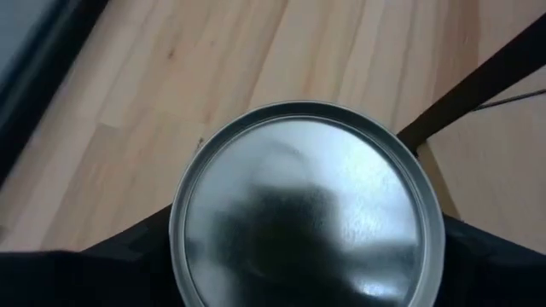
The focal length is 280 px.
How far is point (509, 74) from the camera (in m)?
0.083
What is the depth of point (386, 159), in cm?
7.5
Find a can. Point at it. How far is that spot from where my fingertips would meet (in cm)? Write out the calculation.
Where the fingertips would meet: pixel (300, 204), depth ≈ 11.0 cm
Can: pixel (305, 227), depth ≈ 7.1 cm
Forward = object depth - fingertip depth = 7.1 - 11.0 = -3.9 cm
Right of the fingertips ≈ -0.2 cm
Down from the fingertips ≈ -0.1 cm
Total distance = √(forward² + right² + down²) = √((-3.9)² + (-0.2)² + (-0.1)²) = 3.9 cm
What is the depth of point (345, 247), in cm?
6.8
